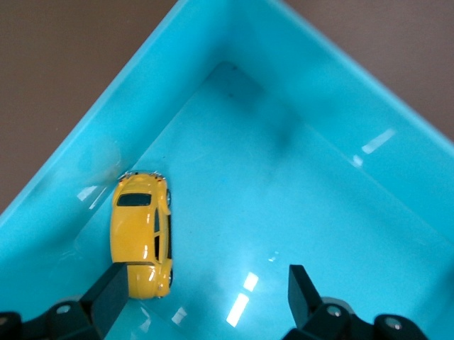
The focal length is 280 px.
Q: Compute the x-y correction (end-effector frame, no approach) needed to point the gripper at the turquoise bin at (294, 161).
A: right: 0.070 meters, then up: 0.059 meters
Q: I need to center on the yellow beetle car. Shift left or right?
A: left
Q: How far is the turquoise bin beyond where the jaws currently end, along the gripper axis?
A: 0.089 meters
Q: Along the direction of approach, how far does the yellow beetle car lie ahead of the tips?
A: 0.058 meters
